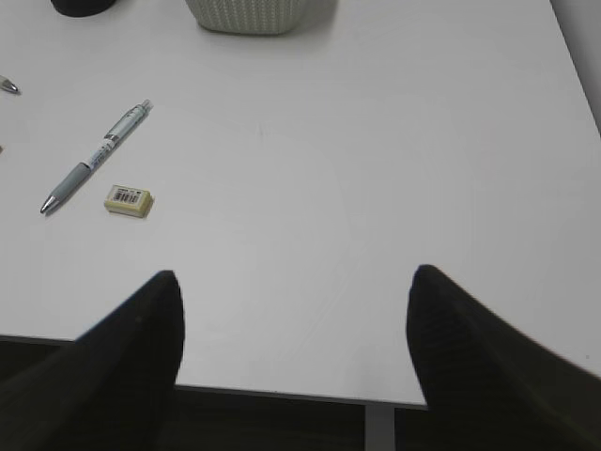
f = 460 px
Does the right half of the photo contain more or less of the yellow eraser near (126, 201) than the left half?
less
Which vertical edge of the picture, right or left, is nearest to the yellow eraser near (126, 201)?
left
